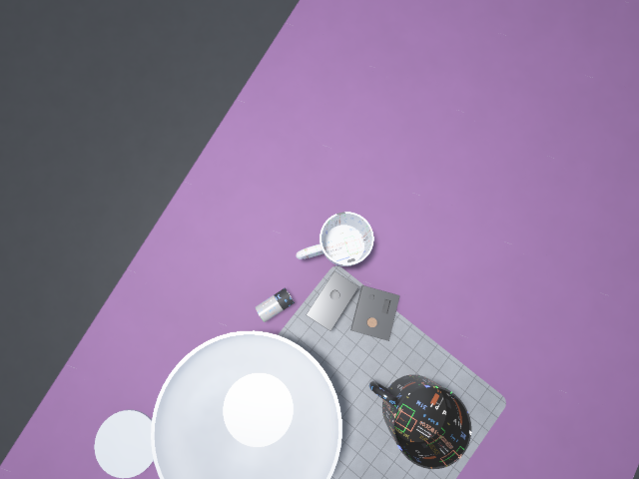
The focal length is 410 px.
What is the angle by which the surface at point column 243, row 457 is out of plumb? 53°
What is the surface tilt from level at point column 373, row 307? 0°
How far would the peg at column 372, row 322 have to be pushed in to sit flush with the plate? 0.9 cm
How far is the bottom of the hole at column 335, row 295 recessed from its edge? 1.3 cm
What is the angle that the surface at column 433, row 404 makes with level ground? 0°
